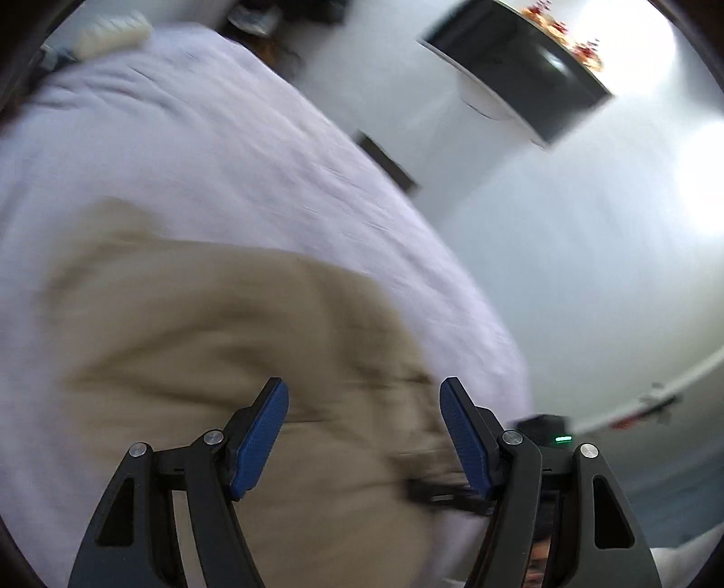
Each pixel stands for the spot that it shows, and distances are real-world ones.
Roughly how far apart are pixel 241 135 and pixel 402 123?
1007 mm

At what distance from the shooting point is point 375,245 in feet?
1.477

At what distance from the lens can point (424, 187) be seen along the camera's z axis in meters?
1.228

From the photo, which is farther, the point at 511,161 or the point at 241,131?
the point at 511,161

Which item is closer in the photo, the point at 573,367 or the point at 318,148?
the point at 318,148

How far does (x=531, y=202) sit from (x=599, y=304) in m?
0.587

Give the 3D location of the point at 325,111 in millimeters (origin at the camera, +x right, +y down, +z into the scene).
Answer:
(-220, -1109, 1291)

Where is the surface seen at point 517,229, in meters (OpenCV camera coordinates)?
(0.680, -0.350, 1.077)

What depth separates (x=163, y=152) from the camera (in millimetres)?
302

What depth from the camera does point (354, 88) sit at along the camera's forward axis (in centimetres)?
114.4

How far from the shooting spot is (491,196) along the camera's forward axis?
1075mm

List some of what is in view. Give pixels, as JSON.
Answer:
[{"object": "jacket", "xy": [217, 353]}]

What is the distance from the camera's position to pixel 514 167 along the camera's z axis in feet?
3.142

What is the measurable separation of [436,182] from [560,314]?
869 millimetres

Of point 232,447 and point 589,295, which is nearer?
point 232,447

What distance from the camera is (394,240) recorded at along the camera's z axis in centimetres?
48.1

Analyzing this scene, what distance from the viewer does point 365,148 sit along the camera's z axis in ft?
4.212

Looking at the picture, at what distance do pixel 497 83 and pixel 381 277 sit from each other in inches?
41.39
